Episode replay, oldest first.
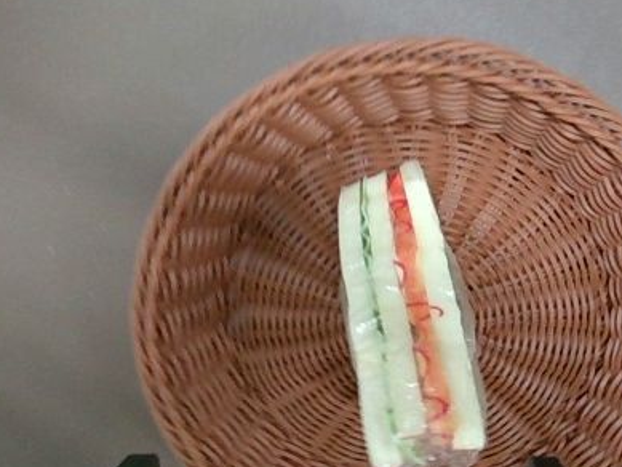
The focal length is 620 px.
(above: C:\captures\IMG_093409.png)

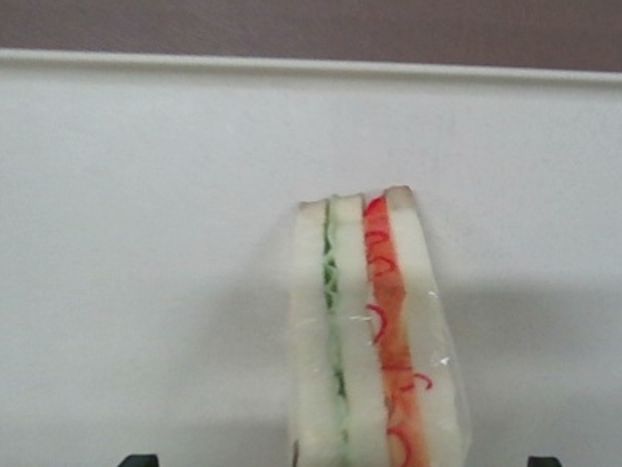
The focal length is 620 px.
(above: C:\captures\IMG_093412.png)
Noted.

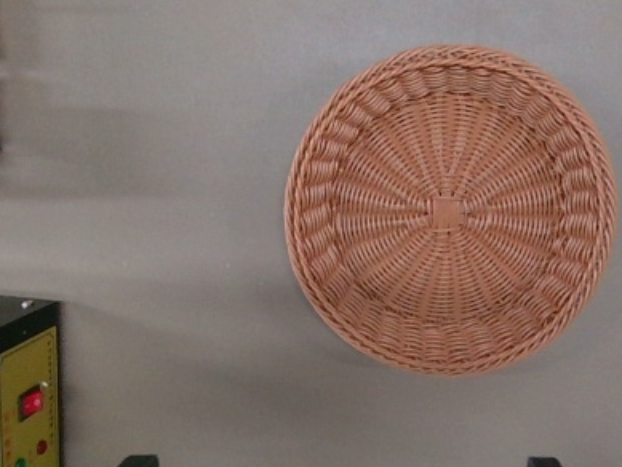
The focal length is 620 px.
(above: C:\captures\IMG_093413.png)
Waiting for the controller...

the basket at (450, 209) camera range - 22.8 inches
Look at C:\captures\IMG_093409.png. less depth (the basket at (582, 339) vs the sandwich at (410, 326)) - the sandwich
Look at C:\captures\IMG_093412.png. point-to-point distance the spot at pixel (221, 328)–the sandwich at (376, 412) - 3.9 inches
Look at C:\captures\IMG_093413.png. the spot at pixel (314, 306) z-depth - 22.5 inches
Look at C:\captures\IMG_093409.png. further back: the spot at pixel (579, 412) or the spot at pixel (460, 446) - the spot at pixel (579, 412)
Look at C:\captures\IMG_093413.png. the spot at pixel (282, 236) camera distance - 24.4 inches
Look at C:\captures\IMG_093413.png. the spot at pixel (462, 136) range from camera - 22.4 inches
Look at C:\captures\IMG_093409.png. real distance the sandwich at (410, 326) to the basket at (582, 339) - 5.2 inches
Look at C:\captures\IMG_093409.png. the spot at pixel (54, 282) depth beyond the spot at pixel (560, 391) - 2.2 inches
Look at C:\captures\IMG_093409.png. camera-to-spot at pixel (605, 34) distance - 12.5 inches
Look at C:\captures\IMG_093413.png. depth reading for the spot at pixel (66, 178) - 25.3 inches
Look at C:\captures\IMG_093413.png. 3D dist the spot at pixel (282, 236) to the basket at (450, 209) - 6.5 inches
